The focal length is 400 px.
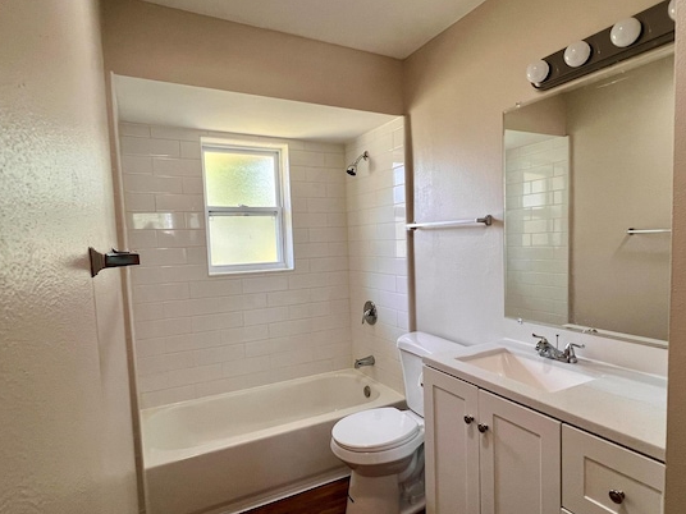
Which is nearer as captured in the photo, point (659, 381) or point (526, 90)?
point (659, 381)

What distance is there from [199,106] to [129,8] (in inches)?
20.2

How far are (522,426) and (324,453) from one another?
1430mm

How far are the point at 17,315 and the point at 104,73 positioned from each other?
1.84 m

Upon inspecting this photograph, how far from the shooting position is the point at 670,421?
637 mm

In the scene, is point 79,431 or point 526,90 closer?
point 79,431

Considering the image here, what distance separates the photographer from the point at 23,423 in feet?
1.25

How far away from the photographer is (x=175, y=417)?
8.56 feet

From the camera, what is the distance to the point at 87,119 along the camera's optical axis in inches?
42.0

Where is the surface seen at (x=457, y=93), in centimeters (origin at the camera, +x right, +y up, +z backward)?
(61, 86, -209)

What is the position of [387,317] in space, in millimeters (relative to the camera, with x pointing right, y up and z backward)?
(315, -429, -2749)

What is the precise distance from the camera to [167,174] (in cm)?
262

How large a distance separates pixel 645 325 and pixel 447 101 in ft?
4.78

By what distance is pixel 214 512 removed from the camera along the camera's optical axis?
82.2 inches

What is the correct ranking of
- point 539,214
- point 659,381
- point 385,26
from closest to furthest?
1. point 659,381
2. point 539,214
3. point 385,26

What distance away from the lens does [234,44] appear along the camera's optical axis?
2.08 meters

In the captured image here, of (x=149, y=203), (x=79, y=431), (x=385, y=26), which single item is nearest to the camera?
(x=79, y=431)

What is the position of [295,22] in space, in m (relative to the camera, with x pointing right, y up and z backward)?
(-0.24, 1.20, -2.08)

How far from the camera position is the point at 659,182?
4.22 feet

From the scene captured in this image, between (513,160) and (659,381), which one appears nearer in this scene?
(659,381)

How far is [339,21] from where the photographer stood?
2076mm

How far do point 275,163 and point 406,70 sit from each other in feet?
3.82

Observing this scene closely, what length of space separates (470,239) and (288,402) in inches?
72.5
